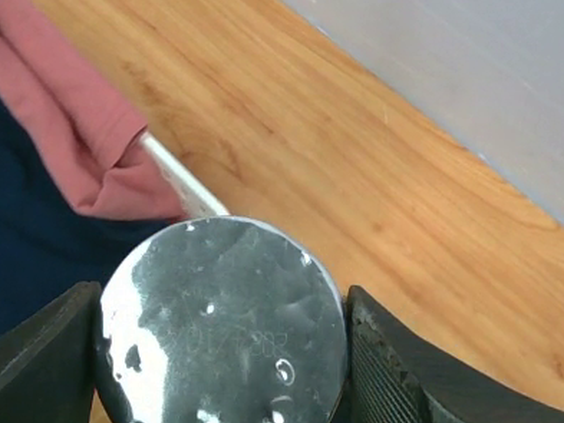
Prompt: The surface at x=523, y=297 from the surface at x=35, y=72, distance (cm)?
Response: 34.9cm or so.

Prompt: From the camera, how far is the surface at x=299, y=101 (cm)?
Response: Close to 46.6cm.

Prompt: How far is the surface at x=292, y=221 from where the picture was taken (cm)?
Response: Roughly 42.8cm from the viewpoint.

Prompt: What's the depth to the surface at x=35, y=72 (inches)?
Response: Looks like 13.9in.

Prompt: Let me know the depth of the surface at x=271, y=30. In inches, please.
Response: 19.2in or so.

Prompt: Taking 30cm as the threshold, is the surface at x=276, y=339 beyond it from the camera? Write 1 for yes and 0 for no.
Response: 0

